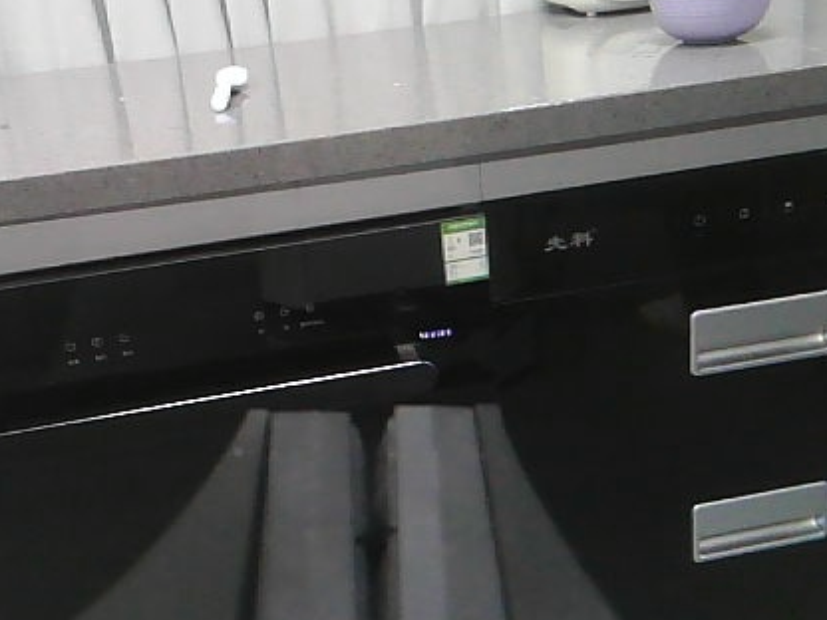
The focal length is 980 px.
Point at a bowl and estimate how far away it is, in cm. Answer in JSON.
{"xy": [710, 10], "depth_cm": 106.4}
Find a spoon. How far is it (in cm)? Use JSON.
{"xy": [229, 90], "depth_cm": 110.3}
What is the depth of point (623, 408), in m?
1.054
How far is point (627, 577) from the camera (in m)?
1.125
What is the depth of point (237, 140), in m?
0.933
